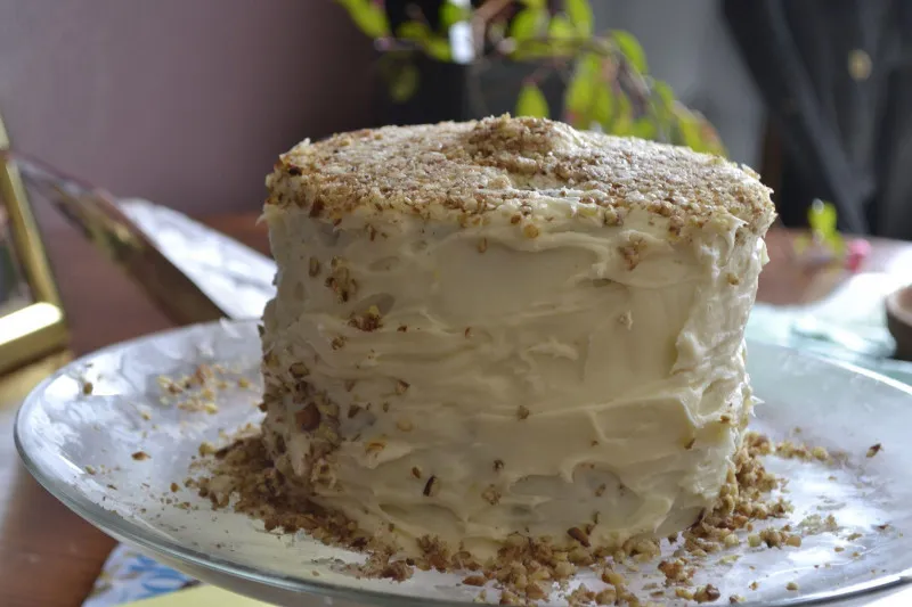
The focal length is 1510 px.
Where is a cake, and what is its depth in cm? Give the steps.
Location: (509, 331)
Edges: (262, 331), (741, 331)
Span in pixels = 741 − 262 = 479 px
Physical span ≈ 16.5 cm
Depth = focal length × physical span / span in pixels = 1510 × 16.5 / 479 = 52.0 cm
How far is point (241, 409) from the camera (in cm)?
64.1
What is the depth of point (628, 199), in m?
0.513
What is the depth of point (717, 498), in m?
0.550
